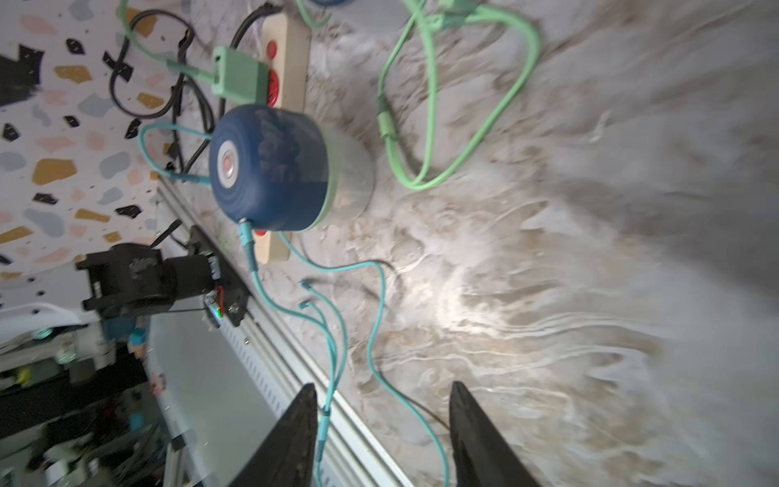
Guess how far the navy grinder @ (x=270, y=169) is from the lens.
approx. 17cm
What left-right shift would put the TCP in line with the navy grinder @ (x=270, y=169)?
left 7cm
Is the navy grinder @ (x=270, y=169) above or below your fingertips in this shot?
above
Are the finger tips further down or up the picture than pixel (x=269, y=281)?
down
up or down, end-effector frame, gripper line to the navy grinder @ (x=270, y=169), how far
up 5cm
